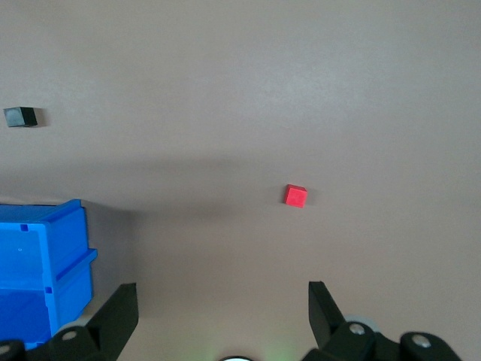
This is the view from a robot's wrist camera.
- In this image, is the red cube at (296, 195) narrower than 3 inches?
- yes
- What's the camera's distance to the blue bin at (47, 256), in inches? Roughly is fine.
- Maybe 20 inches.
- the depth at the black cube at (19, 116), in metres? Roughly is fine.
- Maybe 0.56 metres.
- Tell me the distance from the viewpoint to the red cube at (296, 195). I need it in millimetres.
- 572 millimetres or so.
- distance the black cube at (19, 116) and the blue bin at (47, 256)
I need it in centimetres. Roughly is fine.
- Around 28 centimetres, point to point.
